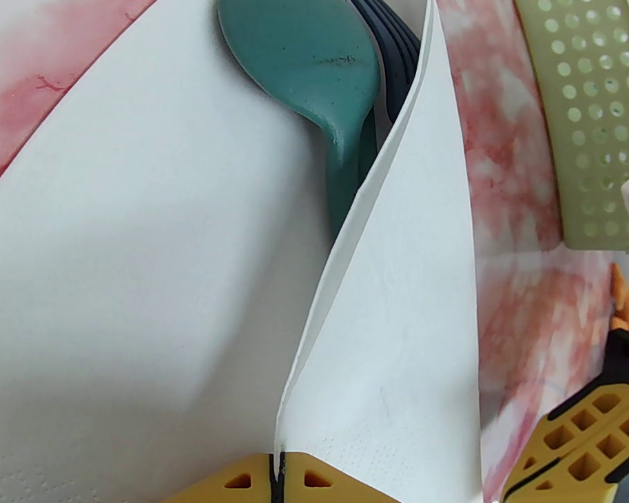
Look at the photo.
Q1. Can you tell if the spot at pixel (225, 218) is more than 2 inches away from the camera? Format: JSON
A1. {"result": true}

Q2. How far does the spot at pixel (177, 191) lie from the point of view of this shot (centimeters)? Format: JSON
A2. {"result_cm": 8.3}

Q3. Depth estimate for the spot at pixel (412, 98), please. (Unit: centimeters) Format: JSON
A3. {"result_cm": 10.9}

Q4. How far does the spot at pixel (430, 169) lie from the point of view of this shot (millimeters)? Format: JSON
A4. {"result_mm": 119}

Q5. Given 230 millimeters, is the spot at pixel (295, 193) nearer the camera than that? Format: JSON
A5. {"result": true}

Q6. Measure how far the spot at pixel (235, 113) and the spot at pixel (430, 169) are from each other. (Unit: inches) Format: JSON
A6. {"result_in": 2.1}

